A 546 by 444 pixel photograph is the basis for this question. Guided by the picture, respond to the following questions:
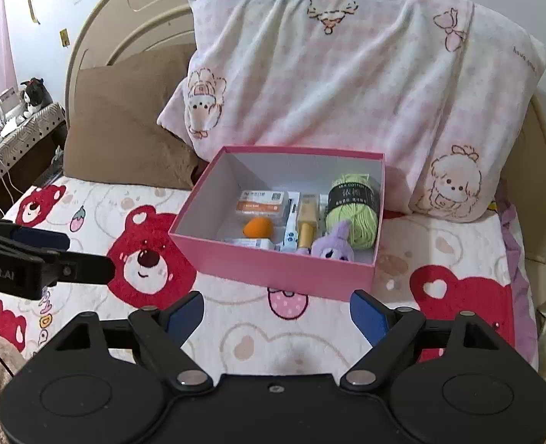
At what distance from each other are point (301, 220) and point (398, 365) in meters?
0.37

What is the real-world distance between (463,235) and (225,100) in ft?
1.57

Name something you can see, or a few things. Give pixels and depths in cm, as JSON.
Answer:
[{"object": "bed", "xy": [241, 330], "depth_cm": 38.4}, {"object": "gold tube", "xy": [307, 220], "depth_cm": 43.0}, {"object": "green yarn ball", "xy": [352, 210], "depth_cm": 39.8}, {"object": "purple plush toy", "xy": [335, 247], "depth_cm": 38.1}, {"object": "pink pillow", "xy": [356, 80], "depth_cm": 39.3}, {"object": "pink box", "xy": [280, 268], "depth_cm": 36.2}]

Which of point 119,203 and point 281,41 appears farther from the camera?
point 119,203

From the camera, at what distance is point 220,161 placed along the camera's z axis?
50.0 cm

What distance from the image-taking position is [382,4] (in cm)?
31.8

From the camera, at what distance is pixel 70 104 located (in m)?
0.93

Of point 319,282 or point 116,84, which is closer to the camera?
point 319,282

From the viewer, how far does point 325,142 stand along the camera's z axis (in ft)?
1.56

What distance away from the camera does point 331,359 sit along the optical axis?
0.33 m

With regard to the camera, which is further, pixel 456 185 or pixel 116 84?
pixel 116 84

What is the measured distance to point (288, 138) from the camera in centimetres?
48.9

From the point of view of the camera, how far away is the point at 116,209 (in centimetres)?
60.9

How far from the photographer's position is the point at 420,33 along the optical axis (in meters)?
0.31

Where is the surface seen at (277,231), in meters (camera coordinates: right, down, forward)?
(0.007, 0.016, 0.484)

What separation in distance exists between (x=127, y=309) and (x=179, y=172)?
0.29 metres

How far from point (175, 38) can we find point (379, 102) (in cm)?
53.1

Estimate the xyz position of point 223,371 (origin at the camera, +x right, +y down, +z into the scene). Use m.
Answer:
(-0.068, 0.201, 0.345)
